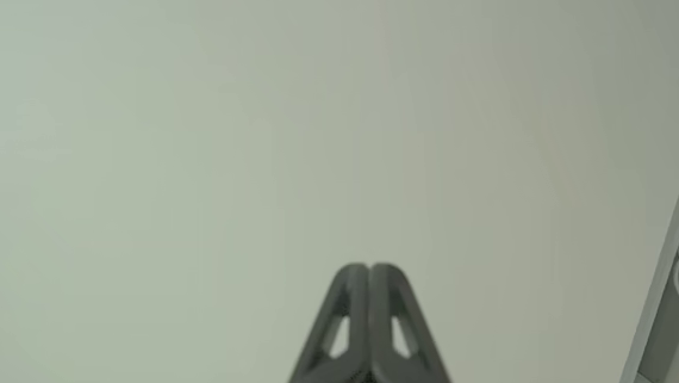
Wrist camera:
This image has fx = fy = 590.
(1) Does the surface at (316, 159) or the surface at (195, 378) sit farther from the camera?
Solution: The surface at (195, 378)
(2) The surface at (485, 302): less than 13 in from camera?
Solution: No
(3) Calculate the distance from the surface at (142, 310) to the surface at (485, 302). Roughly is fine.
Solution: 17 in
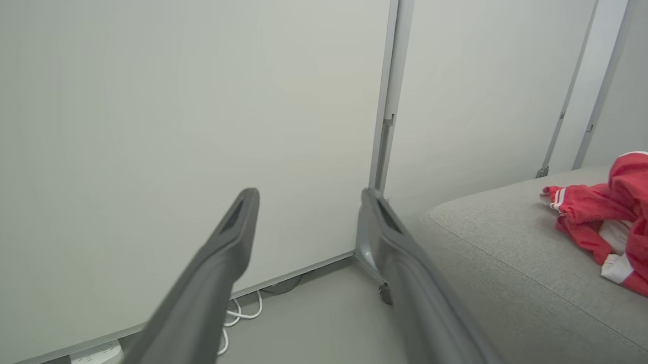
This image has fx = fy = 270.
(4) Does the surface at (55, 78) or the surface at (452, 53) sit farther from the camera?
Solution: The surface at (452, 53)
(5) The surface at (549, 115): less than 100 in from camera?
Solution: Yes
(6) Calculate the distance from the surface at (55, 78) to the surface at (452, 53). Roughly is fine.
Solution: 36 in
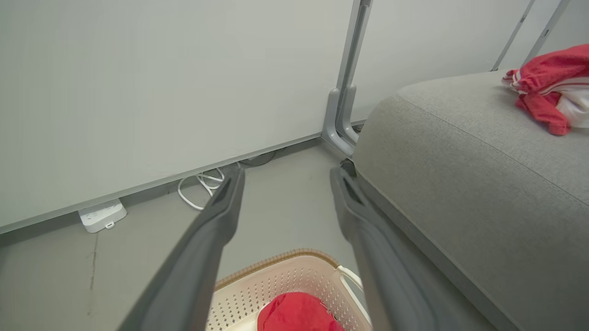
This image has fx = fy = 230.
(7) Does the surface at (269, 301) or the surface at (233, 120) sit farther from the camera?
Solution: The surface at (233, 120)
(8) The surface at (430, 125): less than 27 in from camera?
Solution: Yes
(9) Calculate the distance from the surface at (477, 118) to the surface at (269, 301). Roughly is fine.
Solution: 20 in
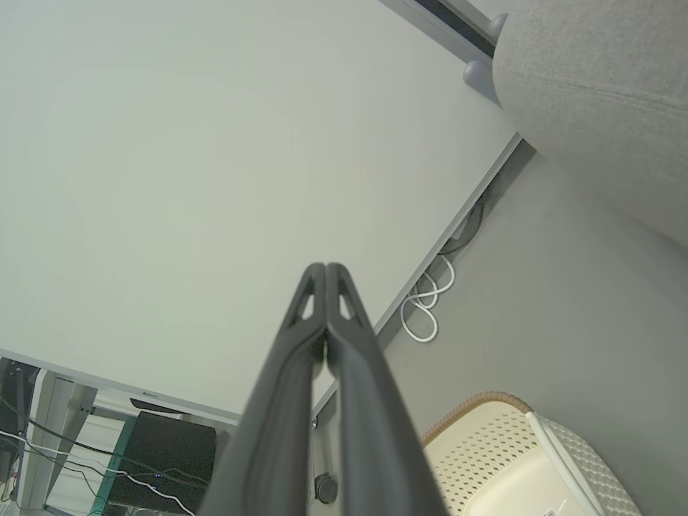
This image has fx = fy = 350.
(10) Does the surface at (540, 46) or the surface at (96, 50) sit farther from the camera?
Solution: The surface at (96, 50)
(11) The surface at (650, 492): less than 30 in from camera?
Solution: Yes
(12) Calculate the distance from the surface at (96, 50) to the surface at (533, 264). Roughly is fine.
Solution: 31 in
